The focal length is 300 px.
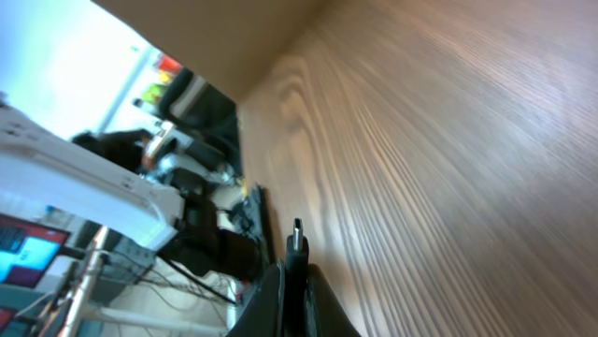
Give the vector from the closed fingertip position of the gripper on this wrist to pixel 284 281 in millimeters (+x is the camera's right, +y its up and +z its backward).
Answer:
(-3, 4, 11)

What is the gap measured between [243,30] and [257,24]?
0.04 m

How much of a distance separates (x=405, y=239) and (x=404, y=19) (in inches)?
14.03

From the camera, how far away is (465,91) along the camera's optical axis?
337 mm

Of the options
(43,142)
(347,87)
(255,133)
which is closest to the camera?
(43,142)

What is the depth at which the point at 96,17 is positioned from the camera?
2.21 m

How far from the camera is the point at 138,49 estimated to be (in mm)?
2366

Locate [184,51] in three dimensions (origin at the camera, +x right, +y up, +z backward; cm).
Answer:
(-28.8, 29.9, -77.7)

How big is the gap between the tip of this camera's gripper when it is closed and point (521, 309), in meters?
0.22

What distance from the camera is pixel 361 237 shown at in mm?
358

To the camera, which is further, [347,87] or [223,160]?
[223,160]

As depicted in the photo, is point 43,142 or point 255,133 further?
point 255,133

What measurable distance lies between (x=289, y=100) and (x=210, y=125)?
1.22 meters

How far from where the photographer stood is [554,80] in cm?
27.3

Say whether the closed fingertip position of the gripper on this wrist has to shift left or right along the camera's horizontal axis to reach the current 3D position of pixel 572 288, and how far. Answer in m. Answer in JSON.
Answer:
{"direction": "right", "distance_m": 0.189}

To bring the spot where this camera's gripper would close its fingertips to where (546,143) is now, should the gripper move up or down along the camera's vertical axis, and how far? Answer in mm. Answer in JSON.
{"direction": "up", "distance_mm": 55}

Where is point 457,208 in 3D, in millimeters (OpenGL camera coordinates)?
(154, -39, -288)

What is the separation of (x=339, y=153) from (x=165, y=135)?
1983 millimetres

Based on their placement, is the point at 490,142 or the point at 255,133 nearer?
the point at 490,142

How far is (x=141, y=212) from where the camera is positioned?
1.069ft

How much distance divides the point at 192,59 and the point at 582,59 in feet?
2.52

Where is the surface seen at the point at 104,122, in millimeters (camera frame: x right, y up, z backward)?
(-1644, 387, -2575)

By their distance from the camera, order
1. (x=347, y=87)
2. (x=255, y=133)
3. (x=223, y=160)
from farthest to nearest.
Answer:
(x=223, y=160)
(x=255, y=133)
(x=347, y=87)

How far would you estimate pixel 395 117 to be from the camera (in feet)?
1.32

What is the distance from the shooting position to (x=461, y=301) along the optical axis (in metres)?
0.25

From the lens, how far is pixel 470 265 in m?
0.26

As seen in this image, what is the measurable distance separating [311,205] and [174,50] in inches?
23.04
